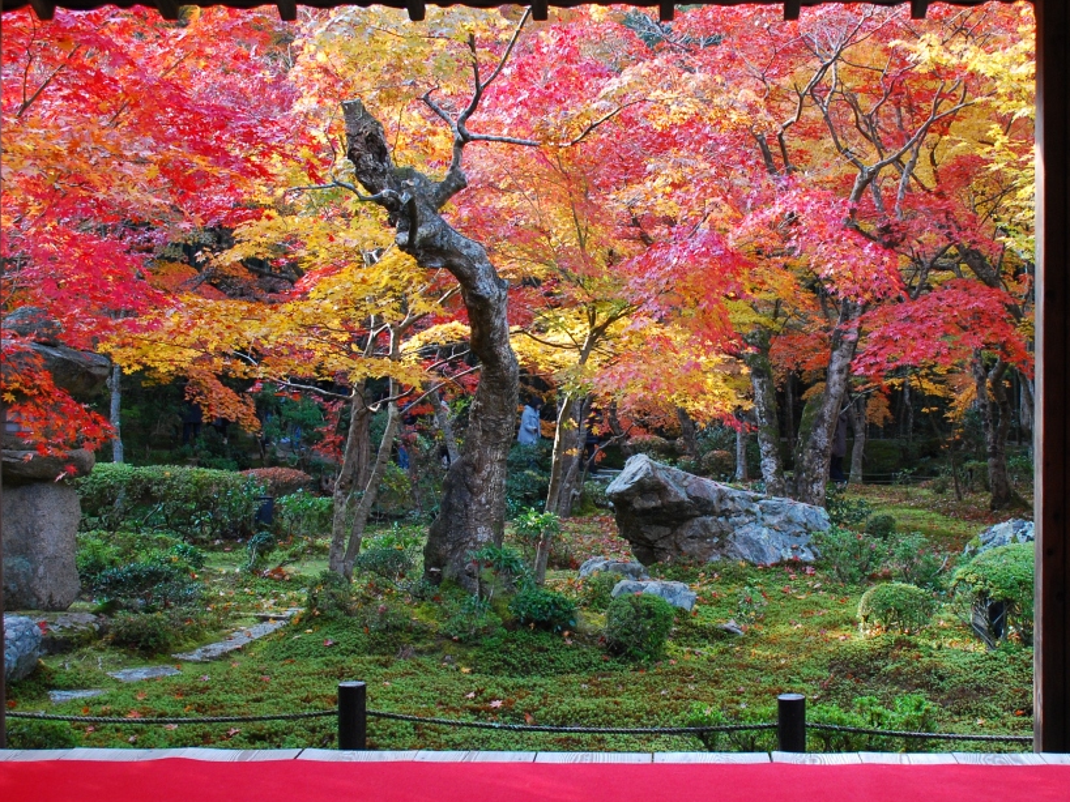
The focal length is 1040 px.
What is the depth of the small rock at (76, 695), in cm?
677.0
